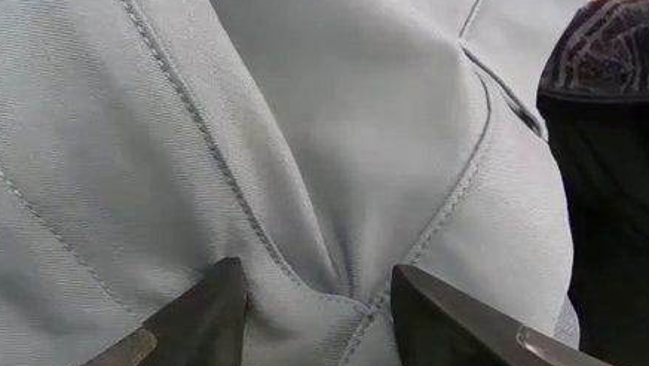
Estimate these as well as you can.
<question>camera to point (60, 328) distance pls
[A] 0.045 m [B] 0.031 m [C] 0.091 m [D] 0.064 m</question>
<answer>C</answer>
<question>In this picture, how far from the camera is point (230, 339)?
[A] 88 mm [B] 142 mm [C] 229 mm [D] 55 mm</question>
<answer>A</answer>
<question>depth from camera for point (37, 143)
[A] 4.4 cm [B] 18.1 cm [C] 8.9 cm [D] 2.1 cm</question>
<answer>C</answer>
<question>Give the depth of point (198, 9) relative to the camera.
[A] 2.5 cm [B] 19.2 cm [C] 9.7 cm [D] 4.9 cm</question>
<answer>C</answer>
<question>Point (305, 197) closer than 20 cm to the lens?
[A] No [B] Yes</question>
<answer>B</answer>
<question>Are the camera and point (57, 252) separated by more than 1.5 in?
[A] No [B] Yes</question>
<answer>B</answer>
